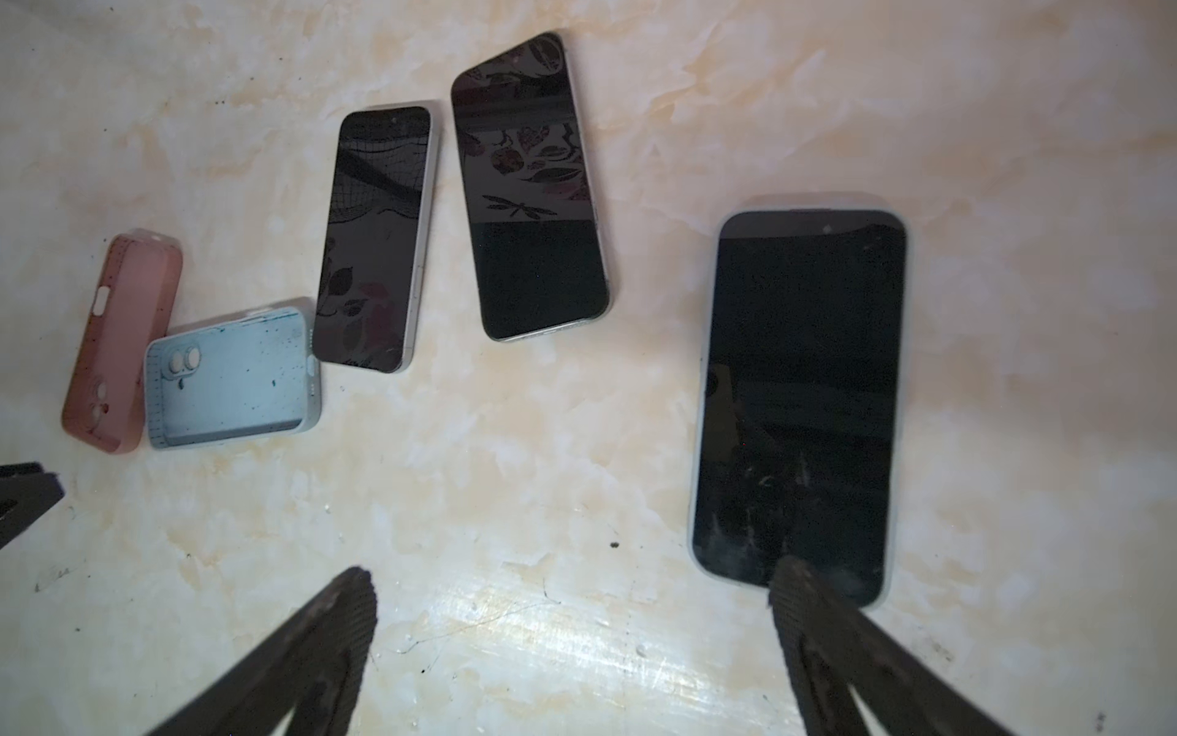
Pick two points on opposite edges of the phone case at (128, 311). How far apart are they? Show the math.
True size ≈ 15.8 cm
Edge pixels: (95, 446), (149, 232)
Size in the image = sqrt((149 - 95)^2 + (446 - 232)^2) = 221 px
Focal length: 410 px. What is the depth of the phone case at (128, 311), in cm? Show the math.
Depth = focal length * true size / size in the image = 410 * 15.8 / 221 = 29.3 cm
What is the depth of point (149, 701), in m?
0.282
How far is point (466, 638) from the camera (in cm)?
21.5
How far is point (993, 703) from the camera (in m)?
0.150
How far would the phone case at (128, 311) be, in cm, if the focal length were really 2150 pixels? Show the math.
Depth = focal length * true size / size in the image = 2150 * 15.8 / 221 = 153.7 cm
